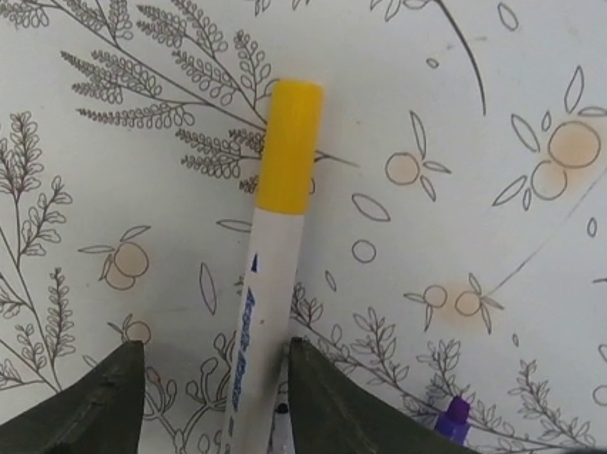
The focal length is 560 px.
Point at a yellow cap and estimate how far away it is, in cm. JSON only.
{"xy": [288, 157], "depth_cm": 13.0}
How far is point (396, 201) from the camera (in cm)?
14.2
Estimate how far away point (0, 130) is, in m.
0.14
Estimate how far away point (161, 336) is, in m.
0.15
